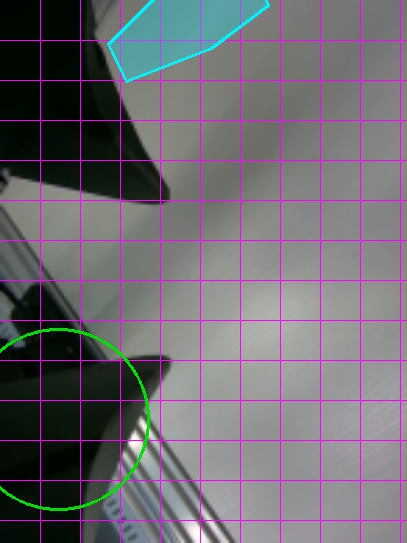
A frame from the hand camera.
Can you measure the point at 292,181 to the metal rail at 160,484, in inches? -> 13.5 inches.
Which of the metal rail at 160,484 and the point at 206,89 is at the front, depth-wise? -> The point at 206,89.
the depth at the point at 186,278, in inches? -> 13.0 inches.
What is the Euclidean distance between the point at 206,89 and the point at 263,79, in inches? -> 2.1 inches.
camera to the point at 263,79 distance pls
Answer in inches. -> 11.3 inches.
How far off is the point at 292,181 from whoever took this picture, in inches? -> 11.1 inches.
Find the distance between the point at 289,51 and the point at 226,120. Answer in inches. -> 2.9 inches.
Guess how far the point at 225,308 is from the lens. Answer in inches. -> 12.5 inches.
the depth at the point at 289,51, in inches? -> 10.8 inches.
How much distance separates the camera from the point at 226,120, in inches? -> 11.9 inches.
